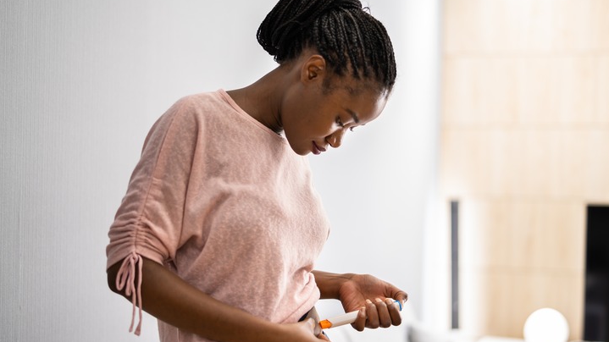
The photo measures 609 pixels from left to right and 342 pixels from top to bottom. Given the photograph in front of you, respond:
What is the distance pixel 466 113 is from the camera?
460cm

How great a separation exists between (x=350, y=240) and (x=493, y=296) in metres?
2.24

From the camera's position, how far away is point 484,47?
15.0ft

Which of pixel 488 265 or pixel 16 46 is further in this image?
pixel 488 265

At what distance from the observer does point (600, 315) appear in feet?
13.9

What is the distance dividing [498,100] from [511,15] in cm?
57

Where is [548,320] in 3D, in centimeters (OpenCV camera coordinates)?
(141, 87, 392)

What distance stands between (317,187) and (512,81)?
2686 millimetres

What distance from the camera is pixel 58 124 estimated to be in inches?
40.1

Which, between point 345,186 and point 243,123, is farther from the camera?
point 345,186

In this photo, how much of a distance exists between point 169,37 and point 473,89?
354 centimetres

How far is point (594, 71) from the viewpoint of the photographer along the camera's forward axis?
4367mm

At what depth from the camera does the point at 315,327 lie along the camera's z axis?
92 cm

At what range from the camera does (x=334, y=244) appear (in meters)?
2.46

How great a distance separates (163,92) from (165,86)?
0.05 ft

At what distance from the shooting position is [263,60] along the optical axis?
184cm

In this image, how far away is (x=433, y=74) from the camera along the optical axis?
14.3 ft

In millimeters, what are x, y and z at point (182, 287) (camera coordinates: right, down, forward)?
(-142, 136, 795)

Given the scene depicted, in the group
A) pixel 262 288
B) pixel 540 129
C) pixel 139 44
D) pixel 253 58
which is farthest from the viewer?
pixel 540 129

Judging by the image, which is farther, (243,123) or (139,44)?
(139,44)

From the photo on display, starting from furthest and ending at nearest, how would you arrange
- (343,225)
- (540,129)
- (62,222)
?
(540,129)
(343,225)
(62,222)

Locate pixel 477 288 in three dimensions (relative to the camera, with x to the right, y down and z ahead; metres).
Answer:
(1.16, 0.79, 4.57)

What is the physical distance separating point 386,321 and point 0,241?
1.76ft
